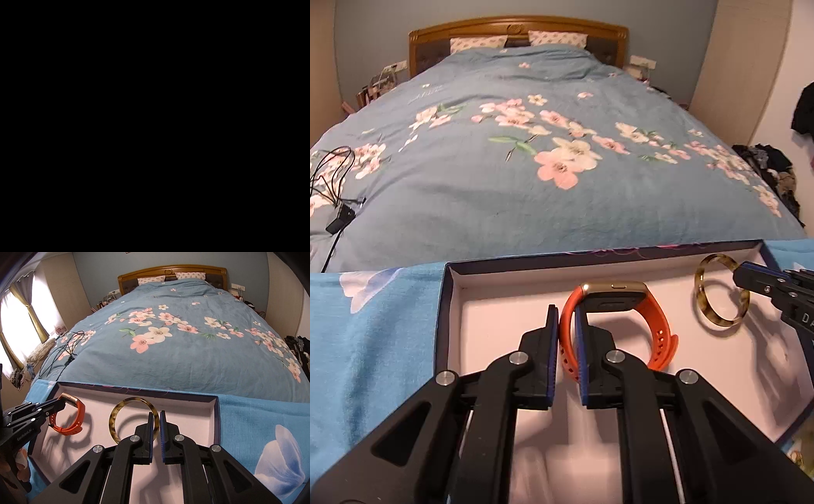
The camera sees the surface at (257, 369) at a depth of 10.0in.
Measured from the camera, the surface at (167, 298) is 29.6in away.
The image puts the surface at (202, 467) at a depth of 2.0in.
The depth of the surface at (162, 367) is 12.0in.
From the lens, the surface at (207, 424) is about 5.1in away.
The direct distance between the surface at (162, 367) and the surface at (124, 328) works out to 9.7in.
Measured in 3D, the distance from the surface at (84, 361) to the surface at (167, 298) is 31.2in.
The depth of the surface at (124, 328) is 16.2in.
